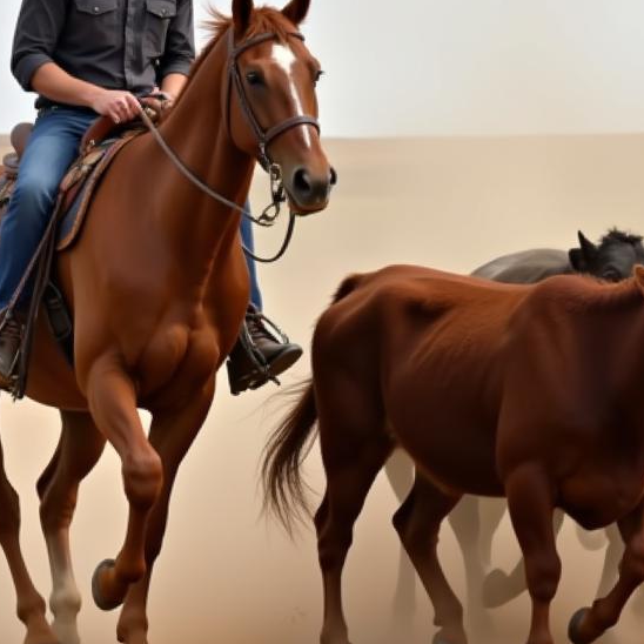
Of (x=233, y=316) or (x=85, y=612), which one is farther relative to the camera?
(x=85, y=612)

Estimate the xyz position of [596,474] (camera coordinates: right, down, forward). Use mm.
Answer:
(1024, 568, 17949)

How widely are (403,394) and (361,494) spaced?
29.2 inches

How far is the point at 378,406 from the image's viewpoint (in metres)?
19.8

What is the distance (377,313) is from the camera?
19.9 metres

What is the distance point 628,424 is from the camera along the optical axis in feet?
59.1

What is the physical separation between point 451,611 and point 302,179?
2973mm

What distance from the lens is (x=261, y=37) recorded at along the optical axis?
702 inches

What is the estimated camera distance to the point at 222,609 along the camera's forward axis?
75.3 ft

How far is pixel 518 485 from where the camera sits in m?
18.0

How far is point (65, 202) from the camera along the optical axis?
19252mm

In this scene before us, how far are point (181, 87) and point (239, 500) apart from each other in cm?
877

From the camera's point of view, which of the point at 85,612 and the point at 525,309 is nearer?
the point at 525,309

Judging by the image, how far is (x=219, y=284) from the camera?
61.2 ft

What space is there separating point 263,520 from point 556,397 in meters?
8.83

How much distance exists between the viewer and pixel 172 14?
2043 centimetres

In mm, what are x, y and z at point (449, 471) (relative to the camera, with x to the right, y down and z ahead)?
(501, 589, 18929)

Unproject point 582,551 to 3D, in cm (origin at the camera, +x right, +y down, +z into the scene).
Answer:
(135, 119, 2502)

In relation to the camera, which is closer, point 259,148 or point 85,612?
point 259,148

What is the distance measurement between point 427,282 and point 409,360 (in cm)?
96

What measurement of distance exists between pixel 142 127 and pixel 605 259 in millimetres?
3462
